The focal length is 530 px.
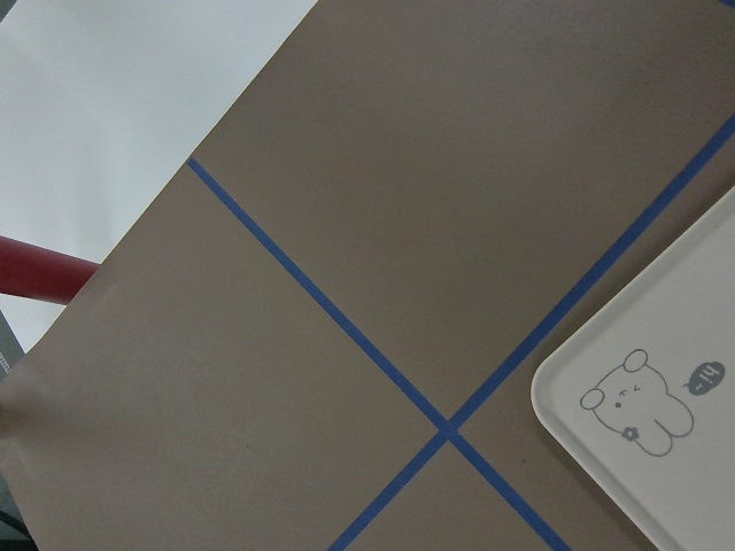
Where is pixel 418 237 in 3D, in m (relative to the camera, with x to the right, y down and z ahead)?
(0.045, -0.037, 0.470)

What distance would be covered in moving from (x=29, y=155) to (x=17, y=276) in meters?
0.35

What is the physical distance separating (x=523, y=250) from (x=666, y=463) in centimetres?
18.2

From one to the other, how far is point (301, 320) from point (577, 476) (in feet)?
0.85

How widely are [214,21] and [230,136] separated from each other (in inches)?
11.85

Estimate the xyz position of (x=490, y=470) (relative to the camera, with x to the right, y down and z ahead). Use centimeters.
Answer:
(9.4, 14.6, 40.7)

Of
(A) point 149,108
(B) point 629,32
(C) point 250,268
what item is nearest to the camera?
(B) point 629,32

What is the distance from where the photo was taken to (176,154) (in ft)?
2.43

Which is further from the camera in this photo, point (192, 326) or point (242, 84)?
point (242, 84)

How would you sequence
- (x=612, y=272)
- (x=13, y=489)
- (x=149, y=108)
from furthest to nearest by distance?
(x=149, y=108), (x=13, y=489), (x=612, y=272)

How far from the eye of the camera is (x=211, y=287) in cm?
54.0

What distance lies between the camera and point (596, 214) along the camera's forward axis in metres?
0.42

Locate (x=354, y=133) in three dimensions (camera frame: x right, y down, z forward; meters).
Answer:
(-0.013, -0.140, 0.517)

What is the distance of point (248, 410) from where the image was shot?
0.49m

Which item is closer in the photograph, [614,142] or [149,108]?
[614,142]

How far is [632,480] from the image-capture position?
37.0 cm

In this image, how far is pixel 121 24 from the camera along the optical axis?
2.769ft

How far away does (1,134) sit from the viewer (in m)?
0.90

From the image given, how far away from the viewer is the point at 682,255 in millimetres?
387

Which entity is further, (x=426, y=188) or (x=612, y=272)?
(x=426, y=188)

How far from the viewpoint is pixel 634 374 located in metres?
0.38

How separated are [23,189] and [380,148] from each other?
653mm

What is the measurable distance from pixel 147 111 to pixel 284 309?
1.499 ft
